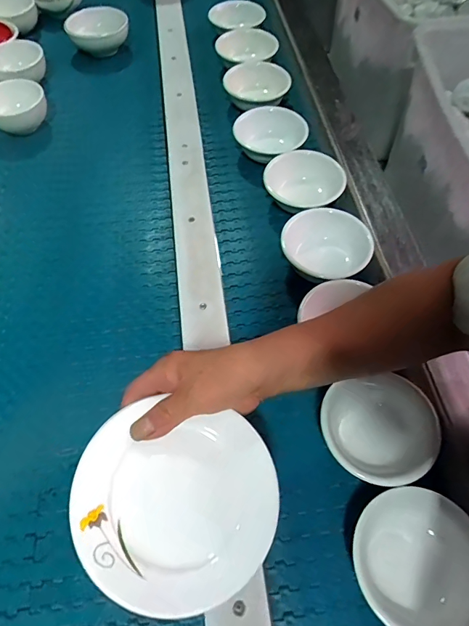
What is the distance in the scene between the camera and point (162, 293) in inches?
21.37

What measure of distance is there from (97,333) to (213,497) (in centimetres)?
27.3

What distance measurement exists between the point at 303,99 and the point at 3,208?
0.501m

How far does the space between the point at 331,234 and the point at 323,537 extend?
35.7 cm

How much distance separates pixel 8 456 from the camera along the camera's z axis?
435mm

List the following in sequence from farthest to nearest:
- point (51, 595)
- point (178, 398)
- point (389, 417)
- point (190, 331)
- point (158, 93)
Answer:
point (158, 93) → point (190, 331) → point (389, 417) → point (51, 595) → point (178, 398)

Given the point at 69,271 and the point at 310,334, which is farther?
the point at 69,271

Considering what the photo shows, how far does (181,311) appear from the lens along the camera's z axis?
52.3 cm

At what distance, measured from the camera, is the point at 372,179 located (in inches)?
23.21

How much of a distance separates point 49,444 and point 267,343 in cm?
26.7

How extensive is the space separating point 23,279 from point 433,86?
1.296 m

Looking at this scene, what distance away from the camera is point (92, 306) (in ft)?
1.755

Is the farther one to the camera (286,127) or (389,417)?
(286,127)

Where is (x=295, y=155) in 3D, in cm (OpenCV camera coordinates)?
(8.6, -22.2, 58.9)

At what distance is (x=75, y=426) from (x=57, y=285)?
0.196 meters

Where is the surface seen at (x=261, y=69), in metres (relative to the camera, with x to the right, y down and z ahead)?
(0.048, -0.432, 0.743)

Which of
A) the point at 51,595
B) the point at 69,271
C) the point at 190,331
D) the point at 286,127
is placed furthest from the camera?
the point at 286,127

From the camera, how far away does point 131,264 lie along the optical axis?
1.863 feet

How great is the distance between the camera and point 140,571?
0.924 feet

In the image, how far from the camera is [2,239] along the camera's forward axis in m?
0.584

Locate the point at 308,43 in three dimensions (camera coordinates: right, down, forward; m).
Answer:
(0.136, -0.492, 0.763)

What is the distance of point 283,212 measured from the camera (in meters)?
0.604

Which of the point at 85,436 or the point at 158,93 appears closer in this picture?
the point at 85,436
